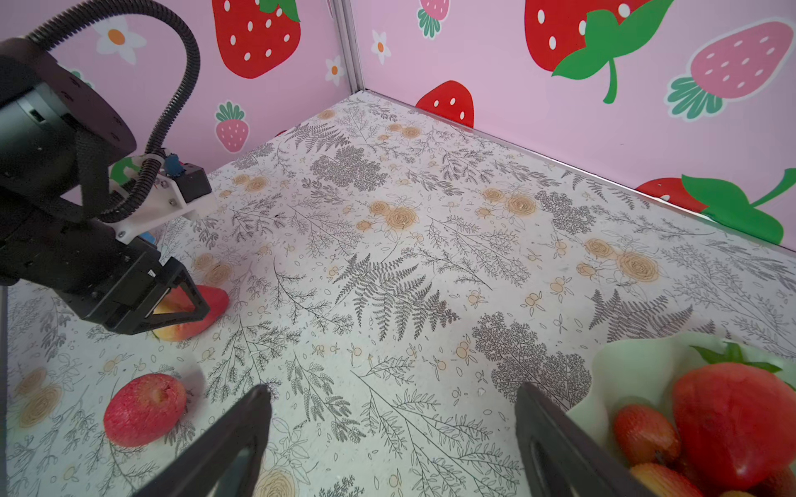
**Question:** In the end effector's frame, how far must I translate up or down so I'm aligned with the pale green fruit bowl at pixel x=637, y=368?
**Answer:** Down: 9.2 cm.

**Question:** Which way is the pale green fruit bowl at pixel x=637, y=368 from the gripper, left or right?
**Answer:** Right.

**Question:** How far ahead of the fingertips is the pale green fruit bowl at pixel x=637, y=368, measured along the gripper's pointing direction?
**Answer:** 8.7 cm.

